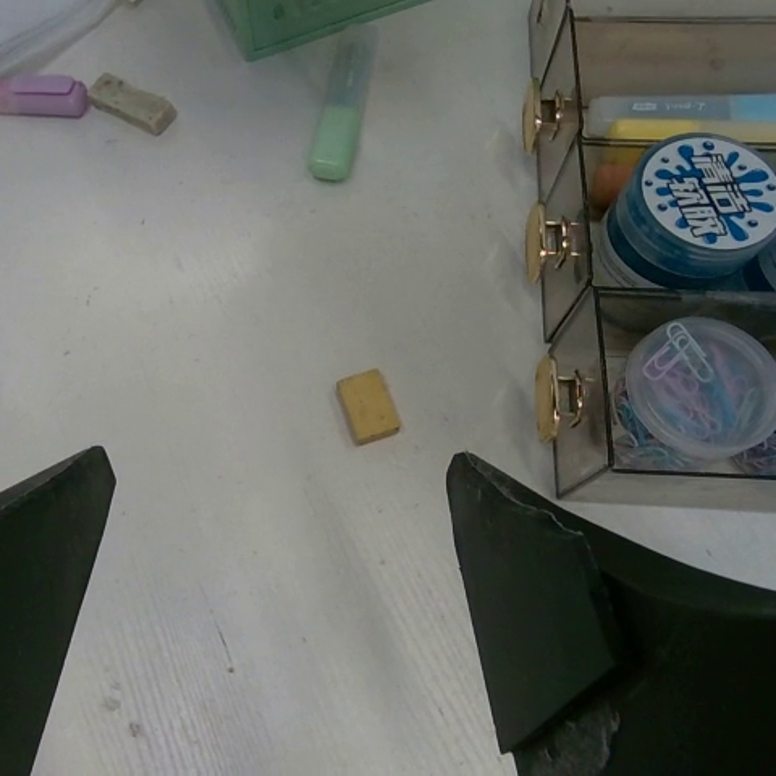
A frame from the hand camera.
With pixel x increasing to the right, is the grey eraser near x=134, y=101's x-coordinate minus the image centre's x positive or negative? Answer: negative
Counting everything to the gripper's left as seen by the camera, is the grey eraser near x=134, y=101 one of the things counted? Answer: yes
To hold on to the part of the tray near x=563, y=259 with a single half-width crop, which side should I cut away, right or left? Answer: left
